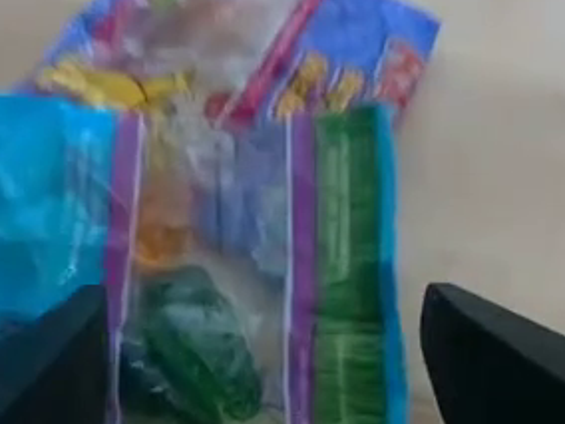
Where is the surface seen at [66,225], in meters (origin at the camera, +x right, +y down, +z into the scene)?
(-0.040, 0.003, 0.117)

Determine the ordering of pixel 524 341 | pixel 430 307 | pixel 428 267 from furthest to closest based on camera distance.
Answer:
pixel 428 267 → pixel 430 307 → pixel 524 341

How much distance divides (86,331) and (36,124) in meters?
0.052

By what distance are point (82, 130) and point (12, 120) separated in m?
0.013

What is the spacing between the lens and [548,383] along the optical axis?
0.077m

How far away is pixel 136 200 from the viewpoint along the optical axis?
12.1cm

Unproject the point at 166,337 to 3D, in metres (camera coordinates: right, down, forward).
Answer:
(-0.021, 0.023, 0.116)

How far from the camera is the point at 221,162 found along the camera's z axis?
126 mm

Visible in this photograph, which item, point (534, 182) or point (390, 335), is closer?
point (390, 335)

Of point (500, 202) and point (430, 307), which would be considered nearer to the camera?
point (430, 307)

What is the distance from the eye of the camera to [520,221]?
14.3 cm

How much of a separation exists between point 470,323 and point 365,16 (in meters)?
0.080

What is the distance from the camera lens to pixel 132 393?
0.114 metres

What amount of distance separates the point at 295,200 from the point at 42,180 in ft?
0.156

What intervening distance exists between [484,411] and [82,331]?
5.5 cm

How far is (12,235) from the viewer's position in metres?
0.115

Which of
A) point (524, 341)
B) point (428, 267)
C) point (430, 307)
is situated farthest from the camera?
point (428, 267)

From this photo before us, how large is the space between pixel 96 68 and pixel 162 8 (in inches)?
0.85

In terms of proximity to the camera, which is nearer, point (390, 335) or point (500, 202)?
point (390, 335)

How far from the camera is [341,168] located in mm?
126

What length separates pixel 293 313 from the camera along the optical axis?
4.68 inches

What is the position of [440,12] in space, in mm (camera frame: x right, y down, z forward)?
(37, -47, 158)

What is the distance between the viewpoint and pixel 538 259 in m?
0.141
